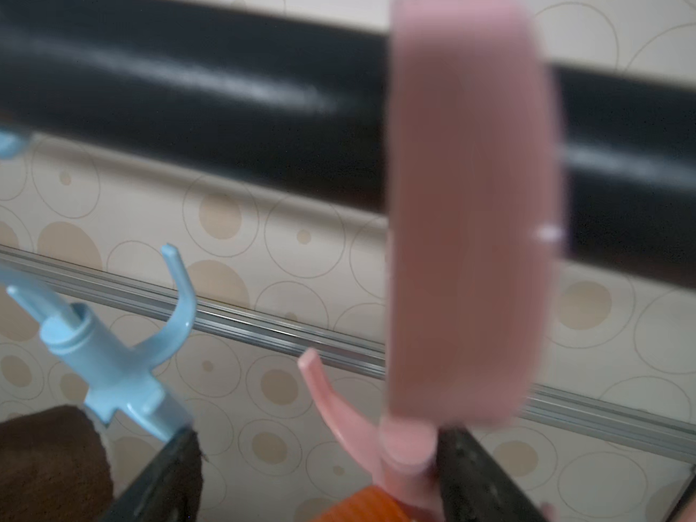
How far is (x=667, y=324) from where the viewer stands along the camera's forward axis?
440 millimetres

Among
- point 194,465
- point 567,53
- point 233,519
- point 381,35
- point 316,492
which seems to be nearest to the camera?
point 381,35

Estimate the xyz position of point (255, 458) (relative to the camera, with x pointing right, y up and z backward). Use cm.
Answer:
(-15.0, -29.2, -58.1)

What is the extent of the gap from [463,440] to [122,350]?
0.09 m

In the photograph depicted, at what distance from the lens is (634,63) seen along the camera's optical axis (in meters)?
0.36

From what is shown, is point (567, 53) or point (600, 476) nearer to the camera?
point (567, 53)

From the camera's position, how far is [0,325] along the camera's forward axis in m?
0.54

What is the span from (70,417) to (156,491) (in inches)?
1.78

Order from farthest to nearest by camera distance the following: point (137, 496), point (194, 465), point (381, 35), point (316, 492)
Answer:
point (316, 492)
point (194, 465)
point (137, 496)
point (381, 35)

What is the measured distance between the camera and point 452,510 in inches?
3.56

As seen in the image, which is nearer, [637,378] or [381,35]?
[381,35]

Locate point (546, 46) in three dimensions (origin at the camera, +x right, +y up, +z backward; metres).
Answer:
(0.193, 0.197, -0.357)

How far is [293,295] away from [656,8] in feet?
1.51

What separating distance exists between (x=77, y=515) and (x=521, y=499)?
105 mm

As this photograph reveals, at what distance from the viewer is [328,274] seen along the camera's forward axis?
0.46m

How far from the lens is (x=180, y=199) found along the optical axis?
0.44 meters

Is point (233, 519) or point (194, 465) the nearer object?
point (194, 465)

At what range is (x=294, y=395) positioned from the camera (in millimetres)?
532

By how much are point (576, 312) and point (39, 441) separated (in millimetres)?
496

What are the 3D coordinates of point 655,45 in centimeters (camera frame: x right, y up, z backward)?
(28.7, 19.0, -35.1)

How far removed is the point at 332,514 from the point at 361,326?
1.226 ft

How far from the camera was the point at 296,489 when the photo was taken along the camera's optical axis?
59.3 cm

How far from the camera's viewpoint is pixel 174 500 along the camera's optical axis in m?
0.08
